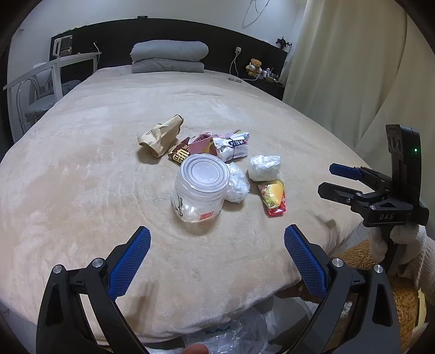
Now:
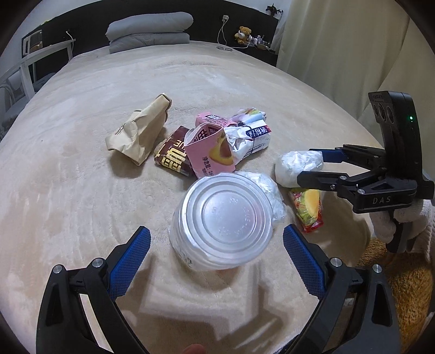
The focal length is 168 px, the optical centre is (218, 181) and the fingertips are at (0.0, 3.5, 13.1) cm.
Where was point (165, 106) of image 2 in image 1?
[179, 122]
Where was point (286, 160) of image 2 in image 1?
[252, 159]
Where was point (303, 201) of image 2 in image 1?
[268, 191]
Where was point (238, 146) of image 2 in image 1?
[222, 150]
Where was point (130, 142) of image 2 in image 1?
[155, 140]
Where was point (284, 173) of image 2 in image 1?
[251, 168]
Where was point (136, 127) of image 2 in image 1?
[160, 132]
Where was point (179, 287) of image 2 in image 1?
[171, 229]
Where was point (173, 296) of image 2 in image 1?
[166, 234]
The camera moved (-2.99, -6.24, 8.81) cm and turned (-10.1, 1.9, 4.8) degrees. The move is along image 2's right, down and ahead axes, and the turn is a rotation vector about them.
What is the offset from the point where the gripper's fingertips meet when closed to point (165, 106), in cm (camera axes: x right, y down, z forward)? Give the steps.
In image 1: (179, 122)
Lens distortion: too large to triangulate
Depth ~ 17.5 cm
Right of the camera ~ -6.2 cm
Down from the camera ~ -8.8 cm
From the fingertips = (right, down, depth) - fingertips = (-6.2, -8.8, 17.5) - (0.0, 3.5, 13.1) = (-6.2, -12.3, 4.4) cm
Is that point where the fingertips would close? no
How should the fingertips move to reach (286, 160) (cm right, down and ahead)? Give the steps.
In image 1: (252, 159)
Lens distortion: small
Corrected for the turn = (252, 159) rotated by (10.1, -1.9, -4.8) degrees = (244, 125)
Shift in x = 244 - 286 = -42 px
Pixels from centre = 244 - 218 = 26 px
Depth = (focal length * move right - pixels from centre * move ahead) / shift = (168 * (-2.99) - 26 * 8.81) / (-42) = (-502.32 - 229.06) / (-42) = -731.38 / (-42) = 17.4 cm
Right of the camera ~ 7.5 cm
Down from the camera ~ -2.4 cm
From the fingertips = (right, down, depth) - fingertips = (7.5, -2.4, 17.4) - (0.0, 3.5, 13.1) = (7.5, -5.9, 4.3) cm
Is that point where the fingertips would close? no
